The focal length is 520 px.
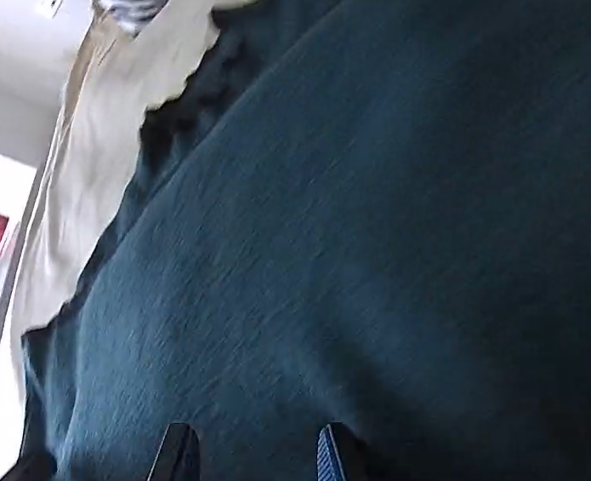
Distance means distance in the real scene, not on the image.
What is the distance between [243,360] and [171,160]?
15.6 centimetres

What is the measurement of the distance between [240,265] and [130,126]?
0.353 metres

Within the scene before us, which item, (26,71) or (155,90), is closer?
(155,90)

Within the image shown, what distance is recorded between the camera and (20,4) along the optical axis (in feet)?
6.321

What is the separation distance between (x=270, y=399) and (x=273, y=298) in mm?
33

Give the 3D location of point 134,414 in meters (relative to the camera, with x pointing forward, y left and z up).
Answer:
(0.214, 0.071, -0.076)

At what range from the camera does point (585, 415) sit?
8.8 centimetres

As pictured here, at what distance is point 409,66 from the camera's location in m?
0.153

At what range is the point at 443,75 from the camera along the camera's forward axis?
5.51 inches

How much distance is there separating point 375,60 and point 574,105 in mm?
78

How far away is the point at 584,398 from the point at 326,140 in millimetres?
116

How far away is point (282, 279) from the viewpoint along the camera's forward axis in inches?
6.64

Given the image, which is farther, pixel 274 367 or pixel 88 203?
pixel 88 203

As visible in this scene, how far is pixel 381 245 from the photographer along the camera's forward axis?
0.140m

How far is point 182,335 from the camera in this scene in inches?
8.02

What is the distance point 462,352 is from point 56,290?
0.468 meters

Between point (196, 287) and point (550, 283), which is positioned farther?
point (196, 287)

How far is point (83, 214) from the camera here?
50.9 centimetres

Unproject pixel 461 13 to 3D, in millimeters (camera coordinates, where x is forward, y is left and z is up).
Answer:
(143, -50, 70)

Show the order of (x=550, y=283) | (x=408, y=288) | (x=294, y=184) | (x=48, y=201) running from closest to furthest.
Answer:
(x=550, y=283) → (x=408, y=288) → (x=294, y=184) → (x=48, y=201)

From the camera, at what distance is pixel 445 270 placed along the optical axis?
123 millimetres

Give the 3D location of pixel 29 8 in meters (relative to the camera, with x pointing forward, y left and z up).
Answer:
(1.944, 1.148, 1.068)

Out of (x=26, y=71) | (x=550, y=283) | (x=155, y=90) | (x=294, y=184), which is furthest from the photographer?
(x=26, y=71)
